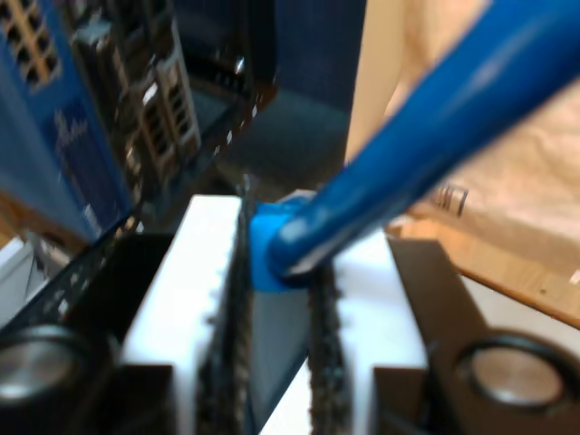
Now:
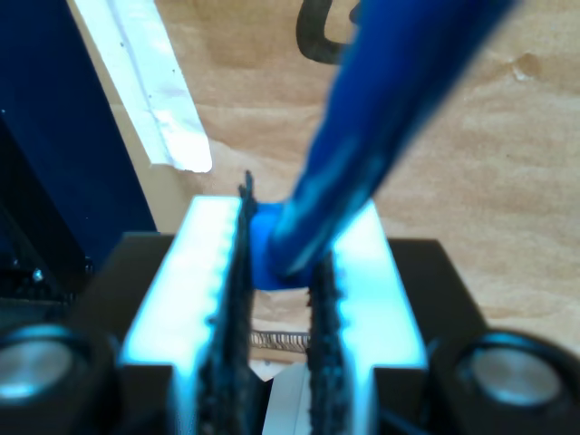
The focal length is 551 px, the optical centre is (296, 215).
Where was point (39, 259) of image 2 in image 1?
[246, 53]
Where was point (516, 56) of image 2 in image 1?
out of view
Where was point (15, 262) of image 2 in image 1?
[217, 57]
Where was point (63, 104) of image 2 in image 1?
out of view
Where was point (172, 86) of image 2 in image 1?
out of view
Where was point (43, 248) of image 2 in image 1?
[251, 44]
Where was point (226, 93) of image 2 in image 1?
out of view
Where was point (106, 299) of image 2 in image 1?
on the gripper
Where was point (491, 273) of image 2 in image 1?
out of view
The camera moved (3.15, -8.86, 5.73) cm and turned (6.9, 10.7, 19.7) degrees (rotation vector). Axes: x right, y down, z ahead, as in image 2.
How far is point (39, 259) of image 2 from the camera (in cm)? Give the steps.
Match in image 1: (246, 53)
Lens distortion: small
Corrected for the turn = (246, 53) rotated by (-6.9, -10.7, -19.7) degrees = (102, 161)
Parallax in y = 161 − 259 = -98 px
Pixels from centre = 161 − 215 = -54 px
Depth = (focal length × move down − pixels from centre × move ahead) ÷ parallax = (551 × (-8.86) − (-54) × 5.73) ÷ (-98) = (-4881.86 − (-309.42)) ÷ (-98) = -4572.44 ÷ (-98) = 46.7 cm
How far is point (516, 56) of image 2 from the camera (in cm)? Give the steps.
Match in image 1: out of view, so can't triangulate
Estimated depth ≈ 26.8 cm
